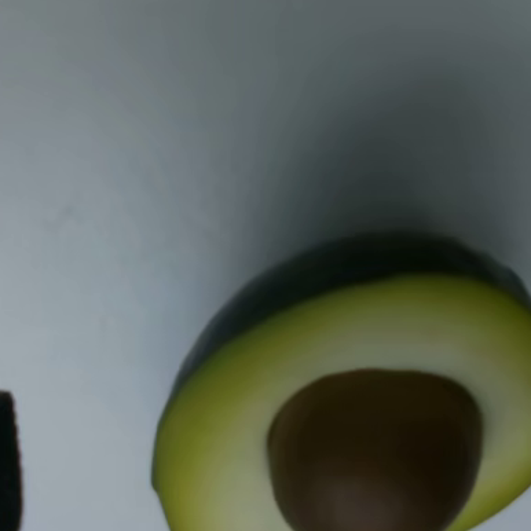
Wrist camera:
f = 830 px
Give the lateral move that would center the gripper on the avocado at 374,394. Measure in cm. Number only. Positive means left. -1.2
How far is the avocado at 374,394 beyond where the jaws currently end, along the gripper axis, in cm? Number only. 0.9
